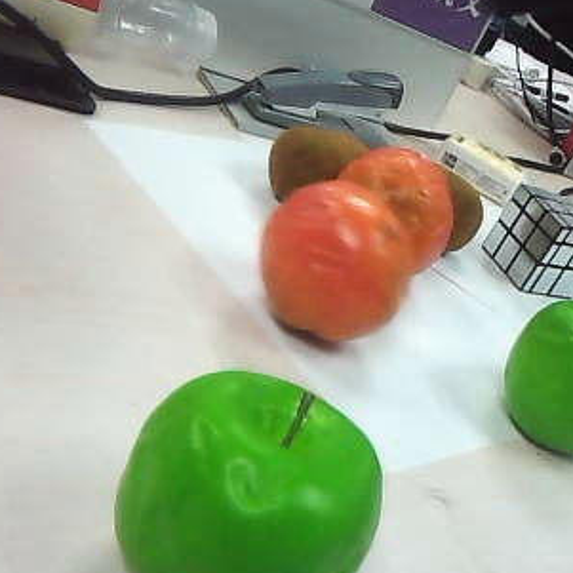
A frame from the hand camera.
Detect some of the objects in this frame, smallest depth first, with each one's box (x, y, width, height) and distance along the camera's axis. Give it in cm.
1. red tomato: [261, 181, 150, 160]; 39.4 cm
2. red tomato: [339, 147, 114, 125]; 48.4 cm
3. brown kiwi: [268, 126, 101, 76]; 53.6 cm
4. brown kiwi: [445, 168, 39, 85]; 58.2 cm
5. gray stapler: [227, 70, 177, 77]; 67.4 cm

